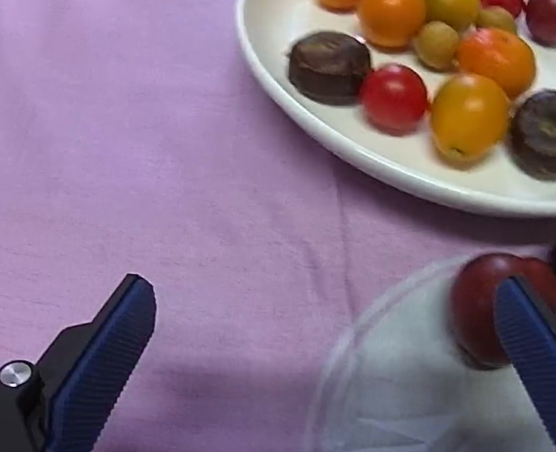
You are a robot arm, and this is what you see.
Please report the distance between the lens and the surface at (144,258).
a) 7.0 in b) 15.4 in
a) 7.0 in
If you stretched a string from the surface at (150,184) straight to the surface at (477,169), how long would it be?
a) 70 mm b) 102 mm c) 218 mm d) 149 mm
d) 149 mm
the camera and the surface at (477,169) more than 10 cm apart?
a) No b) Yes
b) Yes
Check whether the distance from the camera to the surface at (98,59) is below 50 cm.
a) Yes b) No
a) Yes
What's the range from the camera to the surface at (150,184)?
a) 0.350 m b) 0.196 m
b) 0.196 m
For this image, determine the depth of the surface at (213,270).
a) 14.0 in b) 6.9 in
b) 6.9 in
